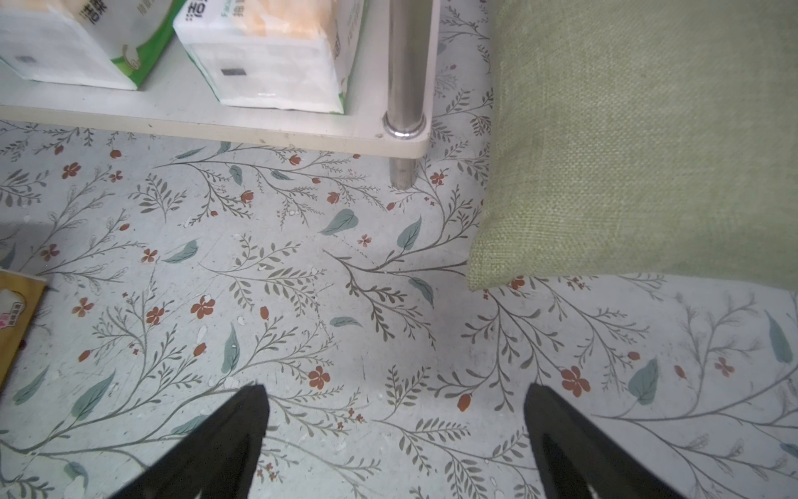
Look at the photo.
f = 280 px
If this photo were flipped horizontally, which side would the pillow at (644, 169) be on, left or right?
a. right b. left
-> b.
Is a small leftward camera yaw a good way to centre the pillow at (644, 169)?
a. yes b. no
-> b.
